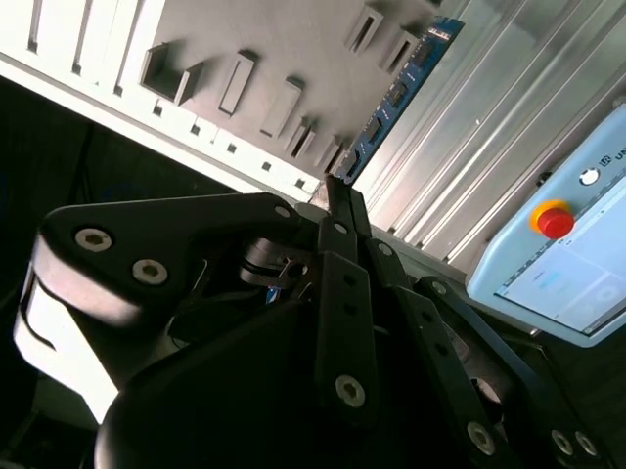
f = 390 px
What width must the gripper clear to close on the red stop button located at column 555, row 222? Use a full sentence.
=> To grasp the red stop button located at column 555, row 222, the gripper must open about 2.9 cm.
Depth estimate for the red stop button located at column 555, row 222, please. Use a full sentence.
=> Measured from the camera, the red stop button located at column 555, row 222 is 36.1 cm away.
